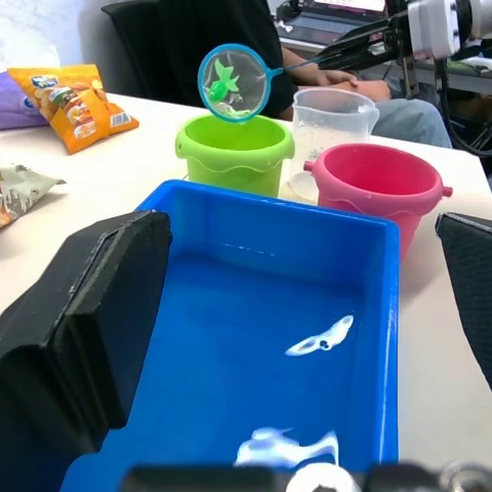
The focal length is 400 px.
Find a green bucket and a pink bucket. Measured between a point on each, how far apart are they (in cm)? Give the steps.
Green bucket: at (234, 156), depth ≈ 34.4 cm
Pink bucket: at (363, 178), depth ≈ 40.8 cm
Difference across the image ≈ 12.4 cm
Depth difference = 40.8 − 34.4 = 6.4 cm
Distance = √(difference across the image² + depth difference²) = √(12.4² + 6.4²) = 14.0 cm
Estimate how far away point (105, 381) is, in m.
0.06
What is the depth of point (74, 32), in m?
0.78
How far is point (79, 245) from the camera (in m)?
0.07
